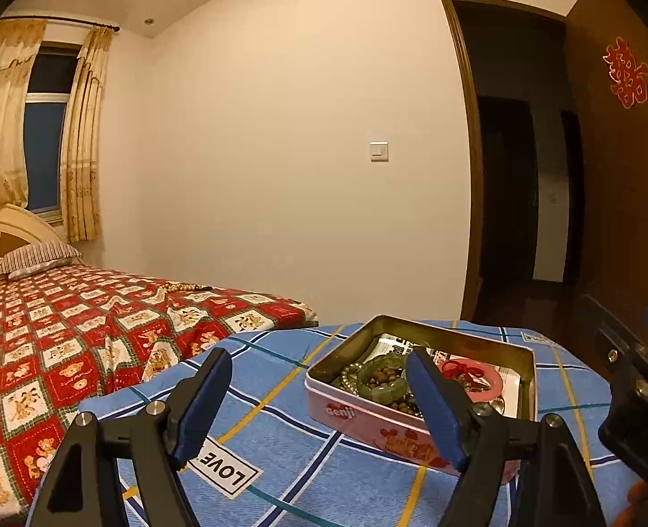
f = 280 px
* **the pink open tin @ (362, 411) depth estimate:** 184mm
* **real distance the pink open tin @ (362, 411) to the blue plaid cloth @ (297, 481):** 73mm
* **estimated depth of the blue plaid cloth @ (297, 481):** 154mm
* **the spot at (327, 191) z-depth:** 1362mm
